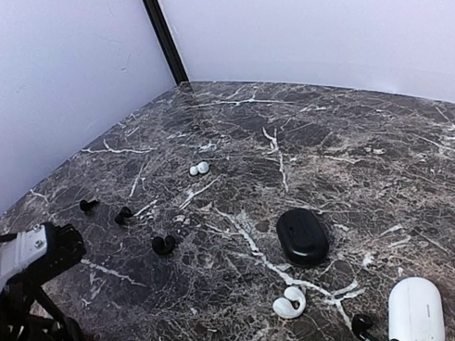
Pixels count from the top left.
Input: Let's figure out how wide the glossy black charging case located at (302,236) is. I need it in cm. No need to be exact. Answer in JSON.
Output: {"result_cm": 4}
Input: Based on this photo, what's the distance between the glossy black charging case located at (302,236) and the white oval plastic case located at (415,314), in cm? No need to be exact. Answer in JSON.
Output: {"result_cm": 12}
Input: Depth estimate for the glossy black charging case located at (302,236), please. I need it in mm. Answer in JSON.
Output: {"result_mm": 272}
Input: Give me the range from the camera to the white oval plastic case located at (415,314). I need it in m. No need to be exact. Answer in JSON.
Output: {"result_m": 0.19}
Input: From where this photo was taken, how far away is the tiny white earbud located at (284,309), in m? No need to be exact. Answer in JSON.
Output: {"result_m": 0.24}
